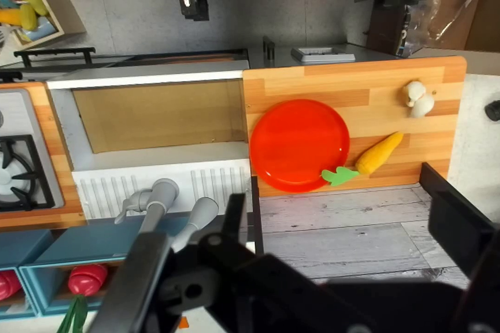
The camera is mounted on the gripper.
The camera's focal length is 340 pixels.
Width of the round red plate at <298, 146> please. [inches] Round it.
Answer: It measures about 7 in.
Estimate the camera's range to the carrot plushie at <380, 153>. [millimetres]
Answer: Roughly 641 mm.
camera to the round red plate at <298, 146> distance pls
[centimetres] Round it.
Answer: Around 64 cm.
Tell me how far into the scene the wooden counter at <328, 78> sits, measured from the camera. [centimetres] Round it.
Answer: About 59 cm.
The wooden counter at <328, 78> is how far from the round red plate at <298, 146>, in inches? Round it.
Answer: I get 5 in.
